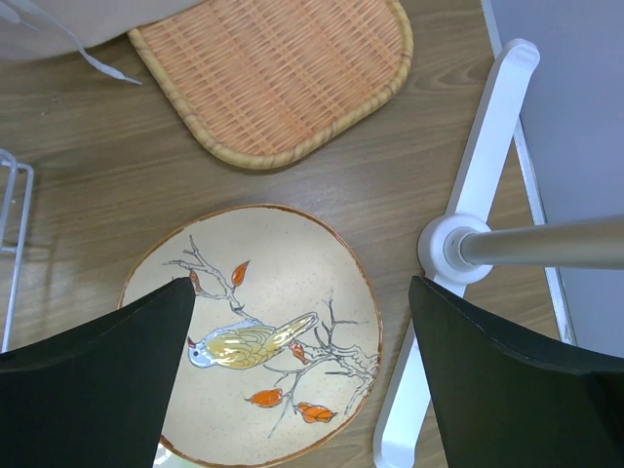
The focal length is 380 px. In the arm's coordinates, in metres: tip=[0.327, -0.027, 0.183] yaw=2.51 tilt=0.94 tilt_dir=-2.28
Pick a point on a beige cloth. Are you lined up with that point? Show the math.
Beige cloth: pixel (96, 19)
Going straight down, the gripper lands at: (286, 274)
Offset right in the image: about -0.143 m
Offset up in the image: about 0.194 m
Image right, in the arm's axes = (cos(yaw), sin(yaw)) = (cos(2.51), sin(2.51)) = (-0.807, 0.590)
Image up, in the arm's axes = (-sin(yaw), cos(yaw)) = (-0.590, -0.807)
Move = offset right * image right + offset up * image up = -0.143 * (-0.807, 0.590) + 0.194 * (-0.590, -0.807) = (0.001, -0.241) m
New position = tip + move = (0.327, -0.027) + (0.001, -0.241) = (0.328, -0.268) m
Distance to move = sqrt(0.001^2 + (-0.241)^2) = 0.241 m
Lined up (within 0.02 m)? 0.241 >= 0.02, so no
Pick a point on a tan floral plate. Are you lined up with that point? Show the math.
Tan floral plate: pixel (280, 363)
Going straight down, the gripper lands at: (286, 274)
Offset right in the image: about -0.006 m
Offset up in the image: about -0.070 m
Image right, in the arm's axes = (cos(yaw), sin(yaw)) = (cos(2.51), sin(2.51)) = (-0.807, 0.590)
Image up, in the arm's axes = (-sin(yaw), cos(yaw)) = (-0.590, -0.807)
Move = offset right * image right + offset up * image up = -0.006 * (-0.807, 0.590) + (-0.070) * (-0.590, -0.807) = (0.046, 0.053) m
New position = tip + move = (0.327, -0.027) + (0.046, 0.053) = (0.373, 0.026) m
Distance to move = sqrt(0.046^2 + 0.053^2) = 0.070 m
Lined up (within 0.02 m)? 0.070 >= 0.02, so no
